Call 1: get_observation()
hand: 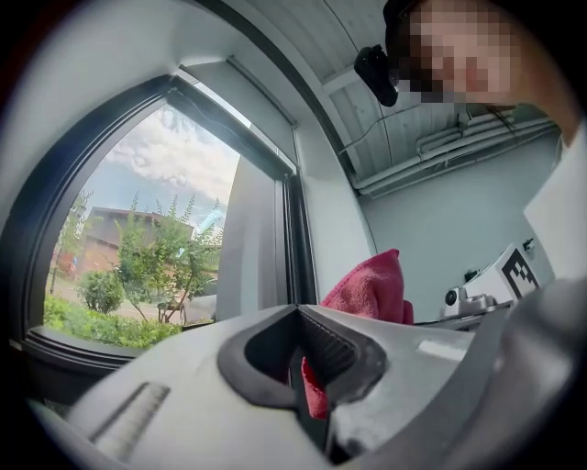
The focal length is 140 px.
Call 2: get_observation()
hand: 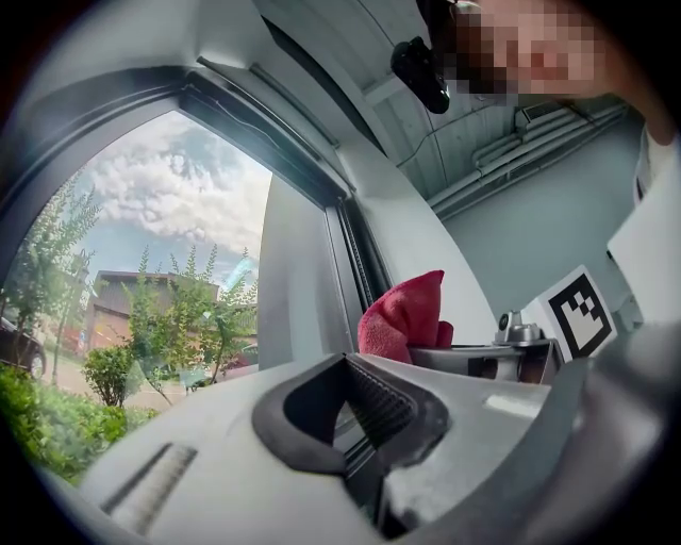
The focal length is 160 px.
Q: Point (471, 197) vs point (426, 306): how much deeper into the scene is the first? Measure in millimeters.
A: ~1257 mm
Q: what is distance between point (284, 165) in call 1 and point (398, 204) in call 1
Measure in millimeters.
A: ~1830 mm
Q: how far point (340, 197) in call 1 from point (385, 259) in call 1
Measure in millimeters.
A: ~489 mm
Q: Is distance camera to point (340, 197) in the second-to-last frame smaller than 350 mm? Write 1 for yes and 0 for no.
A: 0
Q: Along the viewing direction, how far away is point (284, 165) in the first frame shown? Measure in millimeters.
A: ~679 mm
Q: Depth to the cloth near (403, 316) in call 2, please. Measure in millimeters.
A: ~131 mm
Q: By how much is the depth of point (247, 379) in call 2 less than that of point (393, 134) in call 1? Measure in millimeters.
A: 1220 mm
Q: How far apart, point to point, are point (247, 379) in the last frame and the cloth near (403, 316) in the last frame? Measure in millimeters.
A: ~122 mm
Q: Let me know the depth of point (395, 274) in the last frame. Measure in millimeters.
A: ~473 mm
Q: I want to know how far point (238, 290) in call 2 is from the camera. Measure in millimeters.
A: ~2027 mm
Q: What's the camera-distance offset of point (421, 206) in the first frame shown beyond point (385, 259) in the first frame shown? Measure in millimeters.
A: ~1365 mm
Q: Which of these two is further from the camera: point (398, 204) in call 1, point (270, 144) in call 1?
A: point (398, 204) in call 1
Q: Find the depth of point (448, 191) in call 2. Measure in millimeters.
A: ~1411 mm
